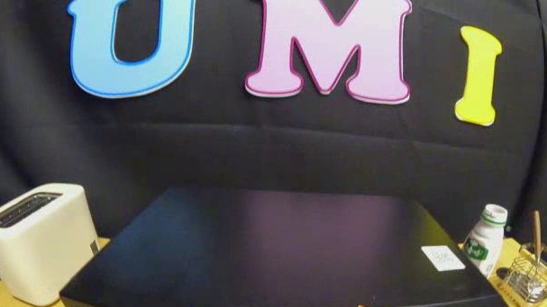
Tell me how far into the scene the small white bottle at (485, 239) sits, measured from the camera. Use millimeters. Around 312 millimetres
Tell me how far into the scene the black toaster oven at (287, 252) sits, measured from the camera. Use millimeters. Around 223 millimetres
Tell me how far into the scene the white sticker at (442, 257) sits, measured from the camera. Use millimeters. Around 208 millimetres
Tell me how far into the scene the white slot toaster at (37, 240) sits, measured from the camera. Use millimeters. Around 316 millimetres
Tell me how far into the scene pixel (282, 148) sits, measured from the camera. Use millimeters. Around 647 millimetres
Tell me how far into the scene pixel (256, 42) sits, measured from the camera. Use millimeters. Around 593 millimetres
